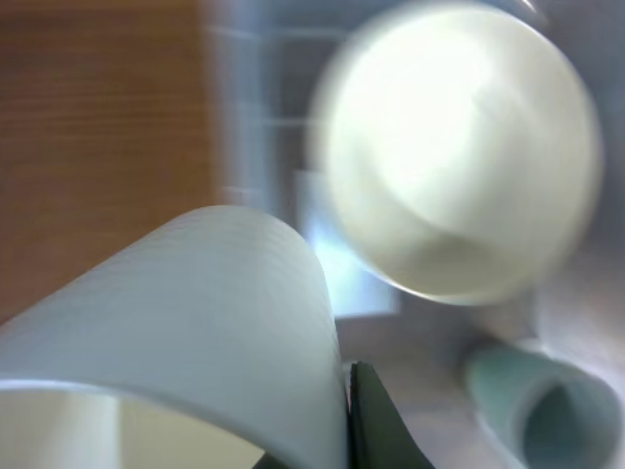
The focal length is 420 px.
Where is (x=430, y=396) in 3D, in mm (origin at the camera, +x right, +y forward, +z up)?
(106, 369, -145)

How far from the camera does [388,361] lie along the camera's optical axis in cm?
36.7

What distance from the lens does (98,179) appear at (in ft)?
1.156

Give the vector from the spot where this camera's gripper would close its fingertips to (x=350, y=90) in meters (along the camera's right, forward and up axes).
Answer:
(0.021, 0.212, 0.139)

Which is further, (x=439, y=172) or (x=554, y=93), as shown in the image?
(x=439, y=172)

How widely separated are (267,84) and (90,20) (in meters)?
0.146

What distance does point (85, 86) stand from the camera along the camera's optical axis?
350 mm

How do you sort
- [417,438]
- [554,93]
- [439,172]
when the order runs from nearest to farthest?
[554,93], [439,172], [417,438]

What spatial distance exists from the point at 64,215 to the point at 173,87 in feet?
0.440

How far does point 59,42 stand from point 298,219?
0.234 meters

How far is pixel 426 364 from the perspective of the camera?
1.208 ft

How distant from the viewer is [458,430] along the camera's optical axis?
37.1 centimetres

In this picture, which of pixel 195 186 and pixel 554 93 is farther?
pixel 195 186

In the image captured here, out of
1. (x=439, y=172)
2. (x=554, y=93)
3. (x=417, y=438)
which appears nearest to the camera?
(x=554, y=93)

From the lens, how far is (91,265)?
1.161ft

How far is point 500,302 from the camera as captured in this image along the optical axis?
0.370 metres

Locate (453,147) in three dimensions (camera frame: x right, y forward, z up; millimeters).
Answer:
(115, 334, 70)

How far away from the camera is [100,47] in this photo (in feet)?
1.149

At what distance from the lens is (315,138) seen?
36.0 centimetres

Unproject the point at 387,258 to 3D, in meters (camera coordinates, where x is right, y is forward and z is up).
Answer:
(0.059, 0.330, -0.019)

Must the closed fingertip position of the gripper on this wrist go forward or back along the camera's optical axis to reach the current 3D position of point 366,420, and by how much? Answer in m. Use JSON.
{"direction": "back", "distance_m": 0.029}

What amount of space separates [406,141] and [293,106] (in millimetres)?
100

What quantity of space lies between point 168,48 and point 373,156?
188 mm

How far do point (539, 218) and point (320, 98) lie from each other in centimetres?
20.0

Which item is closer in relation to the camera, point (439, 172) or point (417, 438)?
point (439, 172)

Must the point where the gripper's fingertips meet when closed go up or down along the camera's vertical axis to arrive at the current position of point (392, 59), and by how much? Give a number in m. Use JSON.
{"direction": "up", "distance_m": 0.159}

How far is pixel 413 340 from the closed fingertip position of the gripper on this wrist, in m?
0.291
